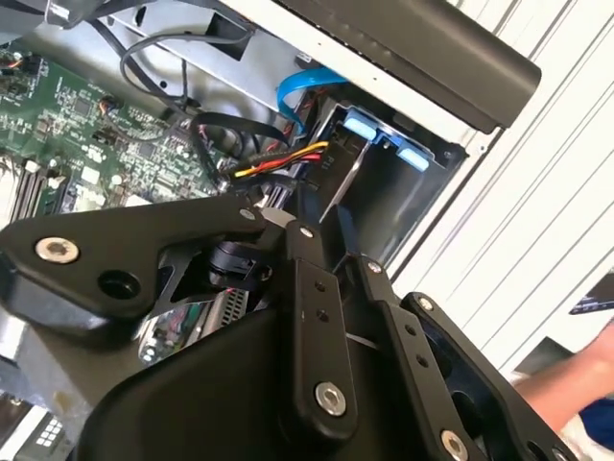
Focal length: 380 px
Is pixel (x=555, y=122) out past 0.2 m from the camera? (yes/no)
yes
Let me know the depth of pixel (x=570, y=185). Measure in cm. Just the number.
35.8
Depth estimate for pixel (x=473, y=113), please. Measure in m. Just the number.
0.172
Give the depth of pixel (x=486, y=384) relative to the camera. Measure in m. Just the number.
0.091
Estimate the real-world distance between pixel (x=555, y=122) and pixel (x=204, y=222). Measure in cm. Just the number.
35.4
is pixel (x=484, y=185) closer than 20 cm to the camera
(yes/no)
no
